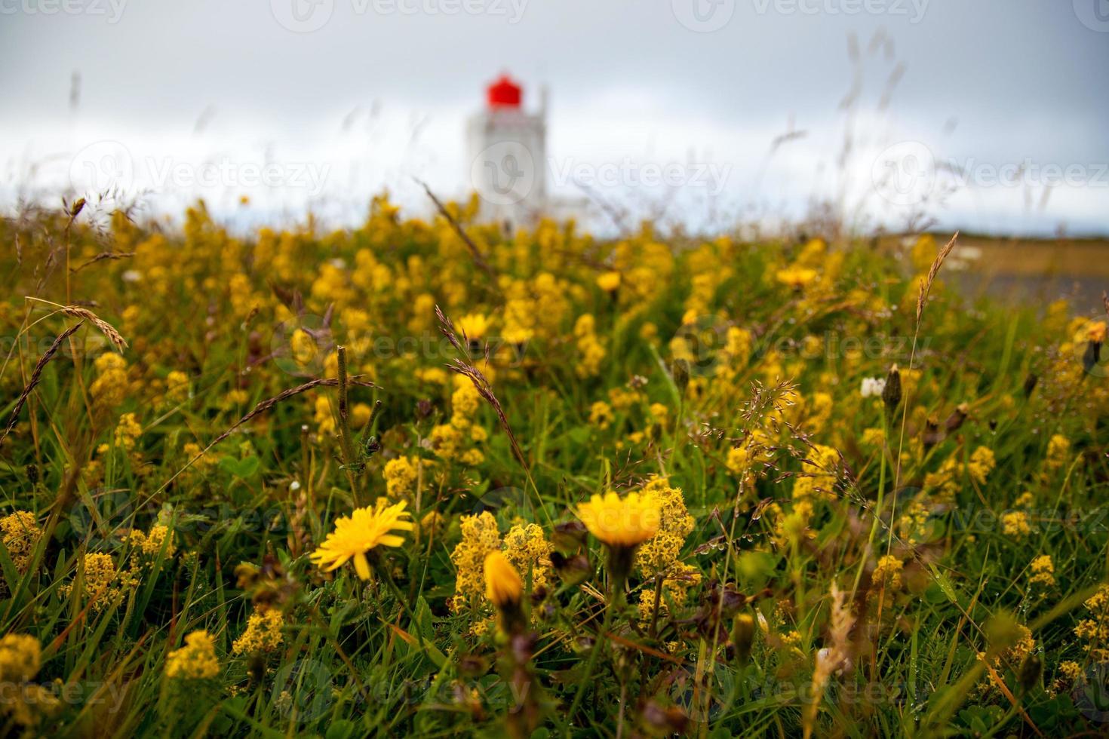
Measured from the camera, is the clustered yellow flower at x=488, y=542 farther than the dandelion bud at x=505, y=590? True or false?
true
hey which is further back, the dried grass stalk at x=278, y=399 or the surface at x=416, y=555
surface at x=416, y=555
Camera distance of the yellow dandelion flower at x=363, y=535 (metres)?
0.296
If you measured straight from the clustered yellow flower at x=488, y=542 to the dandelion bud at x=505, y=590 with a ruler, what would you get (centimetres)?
7.9
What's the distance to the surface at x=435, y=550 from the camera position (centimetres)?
42.1
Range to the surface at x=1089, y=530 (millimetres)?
450
